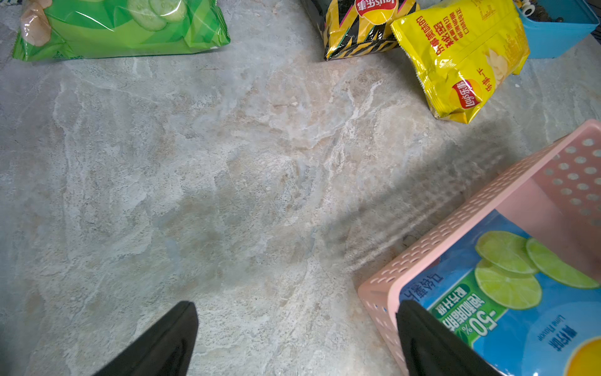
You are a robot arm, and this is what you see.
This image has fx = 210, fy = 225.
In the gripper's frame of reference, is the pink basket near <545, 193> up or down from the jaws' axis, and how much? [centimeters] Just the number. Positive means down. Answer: +5
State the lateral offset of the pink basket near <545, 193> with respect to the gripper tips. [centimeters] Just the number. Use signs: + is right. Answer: +35
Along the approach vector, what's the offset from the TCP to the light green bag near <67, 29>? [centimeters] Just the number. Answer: 20
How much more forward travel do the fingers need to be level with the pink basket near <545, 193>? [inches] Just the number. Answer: 8
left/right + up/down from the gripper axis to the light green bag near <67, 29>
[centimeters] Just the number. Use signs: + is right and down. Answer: -23, -13
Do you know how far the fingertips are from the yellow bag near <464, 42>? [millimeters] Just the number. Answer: 380
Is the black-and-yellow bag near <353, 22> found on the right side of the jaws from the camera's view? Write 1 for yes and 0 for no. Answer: 1
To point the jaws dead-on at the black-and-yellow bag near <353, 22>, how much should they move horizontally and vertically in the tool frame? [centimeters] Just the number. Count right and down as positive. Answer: +8, -15
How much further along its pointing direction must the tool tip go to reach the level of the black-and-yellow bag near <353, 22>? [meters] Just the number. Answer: 0.29
